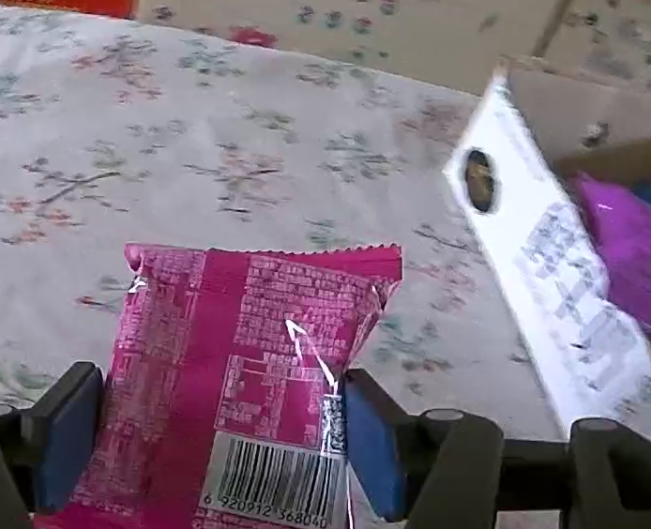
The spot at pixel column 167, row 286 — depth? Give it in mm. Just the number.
150
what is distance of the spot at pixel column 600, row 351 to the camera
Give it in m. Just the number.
0.281
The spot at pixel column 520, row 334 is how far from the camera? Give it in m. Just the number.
0.337
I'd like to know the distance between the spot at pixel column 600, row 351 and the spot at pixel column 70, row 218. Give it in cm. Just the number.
23.8
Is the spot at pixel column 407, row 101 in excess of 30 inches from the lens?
no
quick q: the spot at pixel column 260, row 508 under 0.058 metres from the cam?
no
